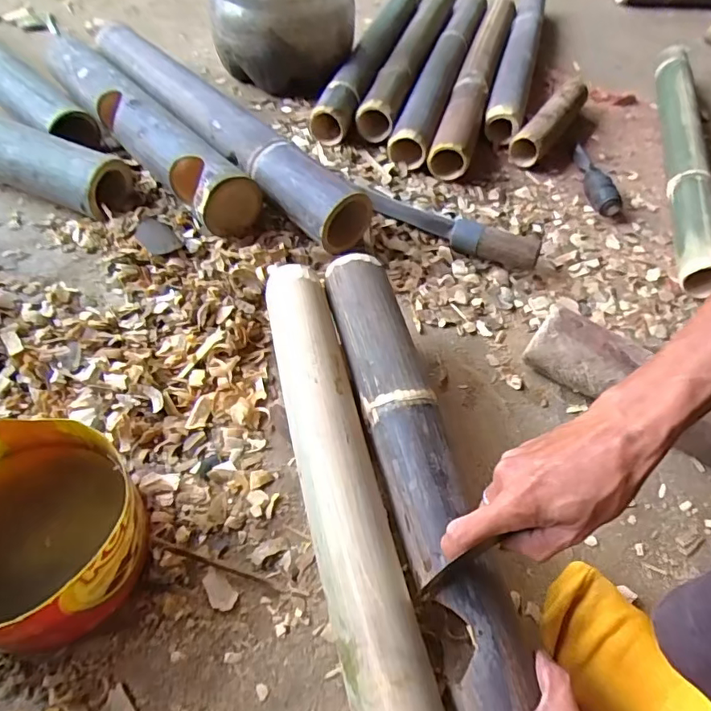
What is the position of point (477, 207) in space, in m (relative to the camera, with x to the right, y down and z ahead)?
(0.166, -0.202, 0.701)

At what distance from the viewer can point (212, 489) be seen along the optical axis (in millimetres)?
455

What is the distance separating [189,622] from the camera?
0.393 meters

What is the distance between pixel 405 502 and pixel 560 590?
147 mm

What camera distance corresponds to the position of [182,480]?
0.455m

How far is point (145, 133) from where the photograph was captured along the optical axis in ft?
2.093

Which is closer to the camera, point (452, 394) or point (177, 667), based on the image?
point (177, 667)

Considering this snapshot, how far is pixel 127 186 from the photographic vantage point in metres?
0.638

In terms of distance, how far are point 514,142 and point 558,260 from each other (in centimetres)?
20.5

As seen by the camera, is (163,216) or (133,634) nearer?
(133,634)

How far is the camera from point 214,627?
0.393m

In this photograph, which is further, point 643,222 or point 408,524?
point 643,222

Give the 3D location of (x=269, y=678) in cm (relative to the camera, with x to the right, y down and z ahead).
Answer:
(-6.2, 23.6, 37.5)

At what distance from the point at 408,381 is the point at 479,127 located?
1.658ft

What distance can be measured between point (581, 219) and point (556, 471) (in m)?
0.504

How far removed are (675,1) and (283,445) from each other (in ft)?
4.281

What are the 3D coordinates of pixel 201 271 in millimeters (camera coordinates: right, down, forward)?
(-176, -96, 588)

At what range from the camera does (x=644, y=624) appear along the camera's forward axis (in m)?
0.379

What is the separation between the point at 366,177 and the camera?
714 millimetres

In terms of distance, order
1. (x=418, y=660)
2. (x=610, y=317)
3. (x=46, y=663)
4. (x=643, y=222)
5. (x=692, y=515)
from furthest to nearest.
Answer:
(x=643, y=222)
(x=610, y=317)
(x=692, y=515)
(x=46, y=663)
(x=418, y=660)

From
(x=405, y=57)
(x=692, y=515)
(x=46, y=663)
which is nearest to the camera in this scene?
(x=46, y=663)

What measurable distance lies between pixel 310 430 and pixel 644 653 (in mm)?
289

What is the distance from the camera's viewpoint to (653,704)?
1.141 feet
